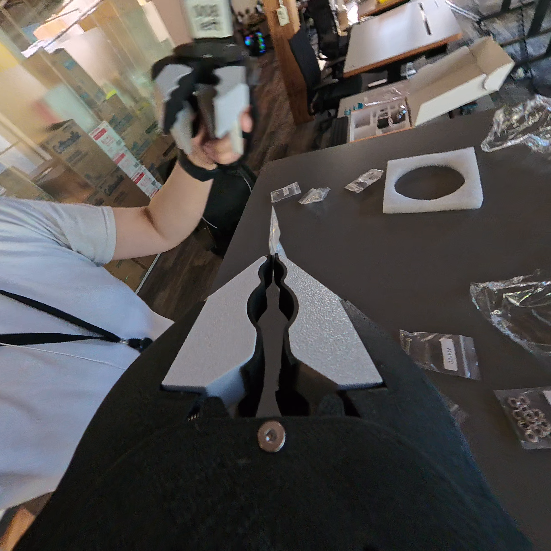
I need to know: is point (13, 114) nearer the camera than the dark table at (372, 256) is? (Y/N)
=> N
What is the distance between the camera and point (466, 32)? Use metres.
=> Roughly 3.116 m
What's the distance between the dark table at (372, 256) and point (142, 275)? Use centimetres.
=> Roughly 261.4 cm
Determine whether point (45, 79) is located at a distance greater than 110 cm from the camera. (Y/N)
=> Y
